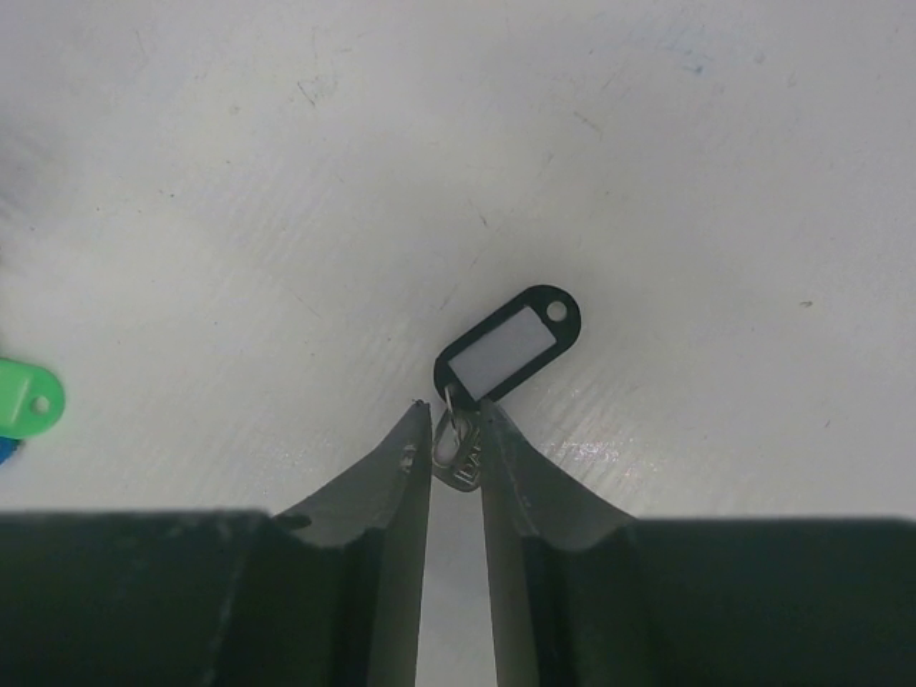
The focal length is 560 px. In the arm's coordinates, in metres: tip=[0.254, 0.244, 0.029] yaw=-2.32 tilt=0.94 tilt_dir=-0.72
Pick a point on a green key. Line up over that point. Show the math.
Green key: pixel (30, 390)
Spot straight below the gripper: (458, 413)
Error right in the picture ≈ -0.131 m
Error up in the picture ≈ 0.008 m
Picture right, in the arm's axes = (cos(yaw), sin(yaw)) = (cos(-2.32), sin(-2.32)) = (-0.681, -0.732)
Picture up, in the arm's axes = (-sin(yaw), cos(yaw)) = (0.732, -0.681)
Move = error right × picture right + error up × picture up = -0.131 × (-0.681, -0.732) + 0.008 × (0.732, -0.681) = (0.095, 0.090) m
Goal = tip + move = (0.254, 0.244) + (0.095, 0.090) = (0.349, 0.334) m
Length of the move = √(0.095² + 0.090²) = 0.131 m
Already lined up (within 0.02 m)? 0.131 ≥ 0.02, so no
